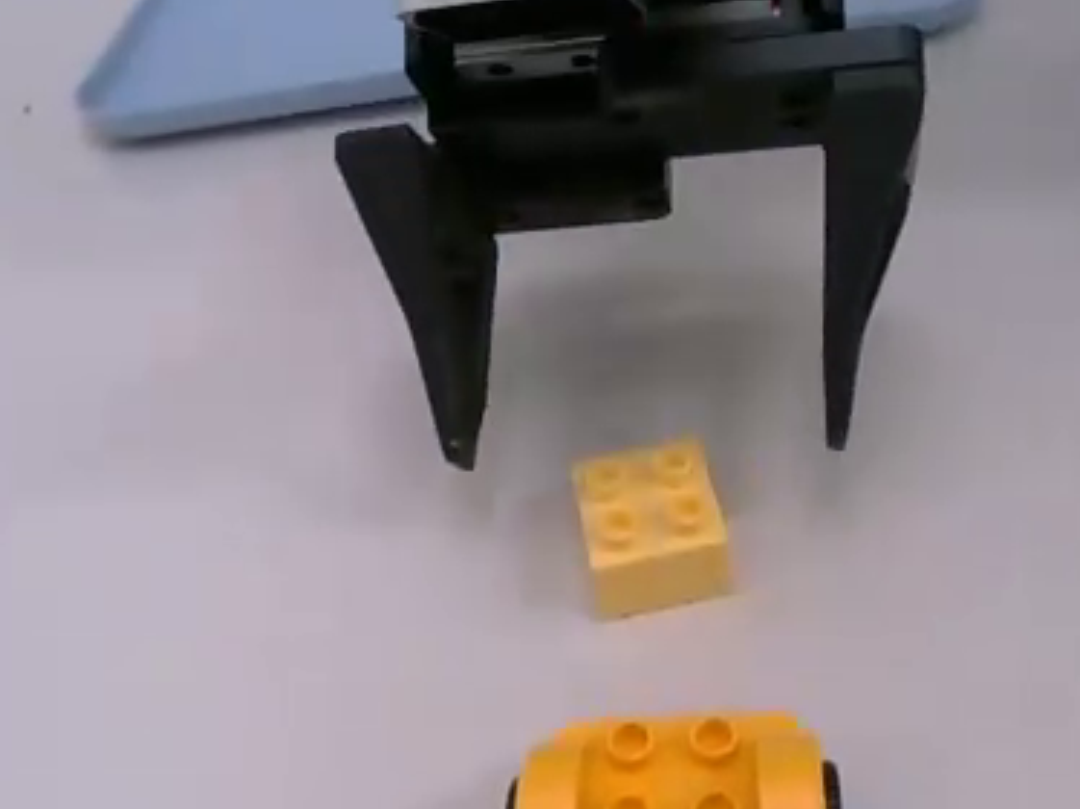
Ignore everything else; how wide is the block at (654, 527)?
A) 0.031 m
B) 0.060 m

A) 0.031 m

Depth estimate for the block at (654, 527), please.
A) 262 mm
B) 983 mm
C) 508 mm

A) 262 mm

